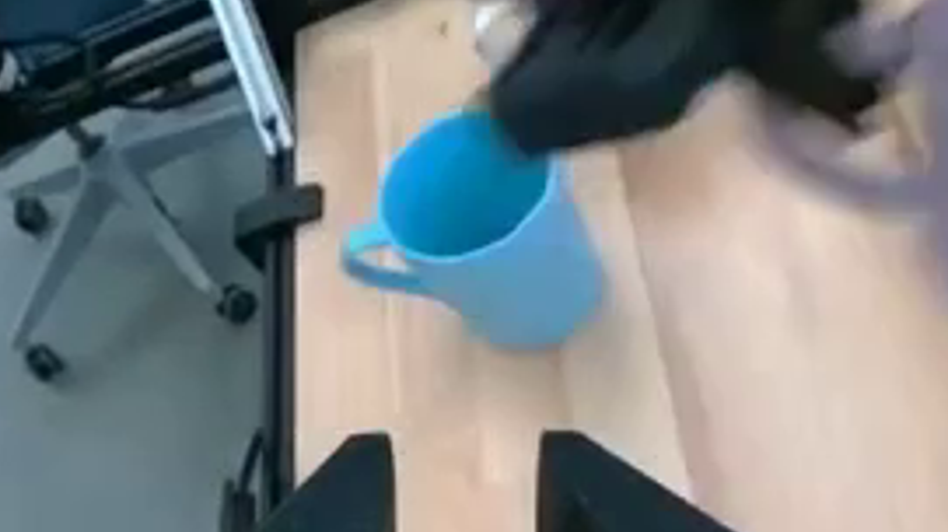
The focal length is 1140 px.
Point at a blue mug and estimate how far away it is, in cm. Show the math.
Position in the image: (498, 285)
Edge pixels: (387, 178), (599, 299)
Span in pixels = √((599 − 387)² + (299 − 178)²) = 244 px
Actual span ≈ 11.9 cm
Depth = focal length × actual span ÷ span in pixels = 1140 × 11.9 ÷ 244 = 55.6 cm
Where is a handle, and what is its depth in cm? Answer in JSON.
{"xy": [365, 239], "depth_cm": 53.8}
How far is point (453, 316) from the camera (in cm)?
60.3
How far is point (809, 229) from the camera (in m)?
0.536
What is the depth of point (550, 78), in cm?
24.4
